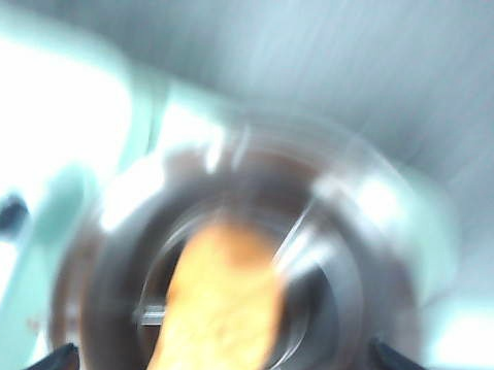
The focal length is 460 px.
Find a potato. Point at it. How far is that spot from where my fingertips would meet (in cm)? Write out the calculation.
Where the fingertips would meet: pixel (226, 357), depth ≈ 12.3 cm
Potato: pixel (225, 298), depth ≈ 19.3 cm
Ahead = object depth - fingertip depth = 19.3 - 12.3 = 7.0 cm
Right of the fingertips ≈ 0.0 cm
Down from the fingertips ≈ -0.8 cm
Total distance = sqrt(ahead^2 + right^2 + down^2) = sqrt(7.0^2 + 0.0^2 + (-0.8)^2) = 7.0 cm
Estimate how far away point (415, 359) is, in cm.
18.9
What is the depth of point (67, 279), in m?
0.189
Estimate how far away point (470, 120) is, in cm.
31.1
